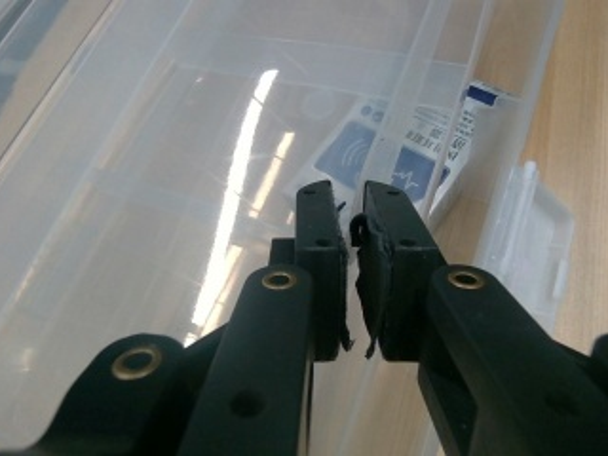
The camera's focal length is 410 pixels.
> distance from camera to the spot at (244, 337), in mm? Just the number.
65
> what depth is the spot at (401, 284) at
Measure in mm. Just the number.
82
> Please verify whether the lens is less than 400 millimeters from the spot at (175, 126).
Yep
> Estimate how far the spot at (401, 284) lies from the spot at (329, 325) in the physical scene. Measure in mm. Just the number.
18
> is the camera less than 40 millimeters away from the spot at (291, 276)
Nope
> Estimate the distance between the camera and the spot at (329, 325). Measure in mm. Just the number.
87
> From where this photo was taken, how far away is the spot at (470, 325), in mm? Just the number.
64
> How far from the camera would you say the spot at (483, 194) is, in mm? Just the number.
262
